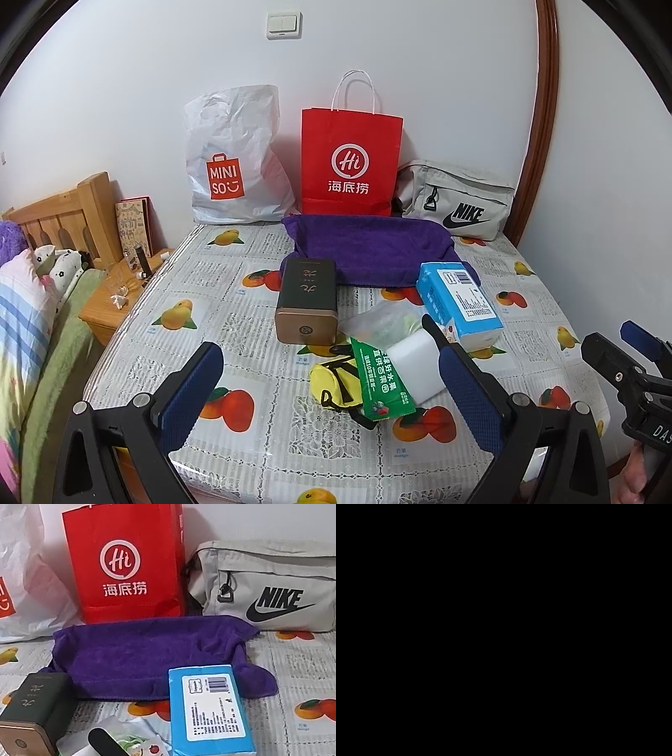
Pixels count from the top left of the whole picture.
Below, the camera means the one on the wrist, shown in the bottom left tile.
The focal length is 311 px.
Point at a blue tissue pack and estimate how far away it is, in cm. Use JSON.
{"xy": [210, 720], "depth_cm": 34.9}
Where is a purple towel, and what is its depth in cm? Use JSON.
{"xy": [150, 657], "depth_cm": 56.7}
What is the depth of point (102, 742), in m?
0.288
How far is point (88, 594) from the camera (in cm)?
65.5
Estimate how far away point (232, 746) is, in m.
0.319
